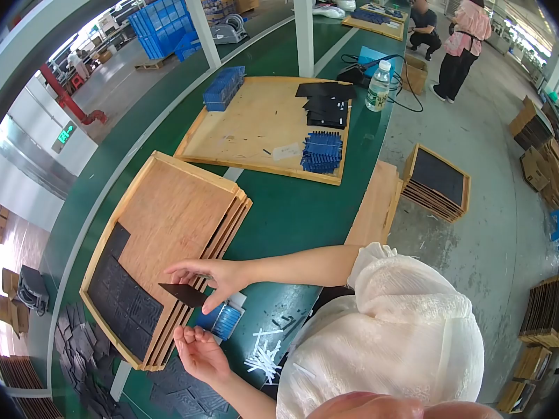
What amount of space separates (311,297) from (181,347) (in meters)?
0.27

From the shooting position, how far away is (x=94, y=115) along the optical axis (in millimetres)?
1678

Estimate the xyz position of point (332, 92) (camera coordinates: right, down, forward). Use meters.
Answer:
(0.165, -0.365, 0.587)

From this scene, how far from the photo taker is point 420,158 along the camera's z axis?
108.4 centimetres

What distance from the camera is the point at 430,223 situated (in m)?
1.12

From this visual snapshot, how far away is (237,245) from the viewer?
464mm

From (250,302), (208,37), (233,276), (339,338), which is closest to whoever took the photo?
(339,338)

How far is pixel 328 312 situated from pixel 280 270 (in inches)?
8.89

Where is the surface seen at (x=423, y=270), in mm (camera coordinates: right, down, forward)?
(200, 85, 239)

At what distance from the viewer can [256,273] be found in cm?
35.5

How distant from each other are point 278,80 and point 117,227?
0.69 metres

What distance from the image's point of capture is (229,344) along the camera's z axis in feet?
1.27

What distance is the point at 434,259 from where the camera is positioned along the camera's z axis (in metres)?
1.05

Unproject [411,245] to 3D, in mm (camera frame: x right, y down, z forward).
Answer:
(790, 215, 1100)

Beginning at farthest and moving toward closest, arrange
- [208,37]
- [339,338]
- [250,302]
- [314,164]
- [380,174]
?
[380,174]
[208,37]
[314,164]
[250,302]
[339,338]

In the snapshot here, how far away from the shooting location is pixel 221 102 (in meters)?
0.60

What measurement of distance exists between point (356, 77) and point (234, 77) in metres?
0.43

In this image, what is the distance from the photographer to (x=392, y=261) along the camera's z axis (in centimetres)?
27.4

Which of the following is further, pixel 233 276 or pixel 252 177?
pixel 252 177

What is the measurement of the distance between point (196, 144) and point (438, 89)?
93.97 inches

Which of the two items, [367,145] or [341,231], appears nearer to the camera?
[341,231]

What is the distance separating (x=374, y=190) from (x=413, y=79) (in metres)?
1.42

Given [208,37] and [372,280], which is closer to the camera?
[372,280]
